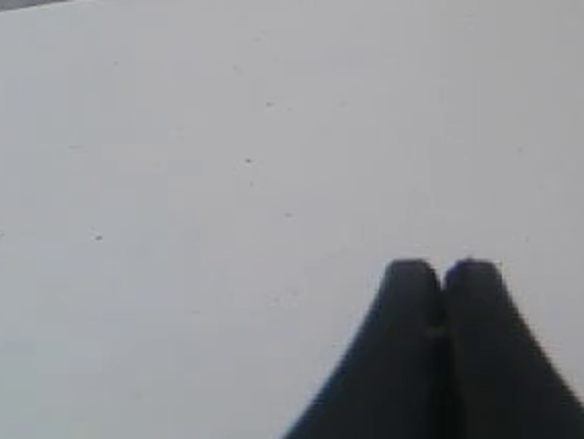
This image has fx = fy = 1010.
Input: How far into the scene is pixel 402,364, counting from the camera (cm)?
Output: Approx. 9.3 cm
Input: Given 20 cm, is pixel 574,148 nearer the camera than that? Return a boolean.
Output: False
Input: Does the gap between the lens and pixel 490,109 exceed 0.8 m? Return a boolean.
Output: False
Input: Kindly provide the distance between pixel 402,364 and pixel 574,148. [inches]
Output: Approx. 14.4 in
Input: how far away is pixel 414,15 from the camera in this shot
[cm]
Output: Approx. 60.6 cm
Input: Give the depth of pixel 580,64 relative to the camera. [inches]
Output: Approx. 19.8 in
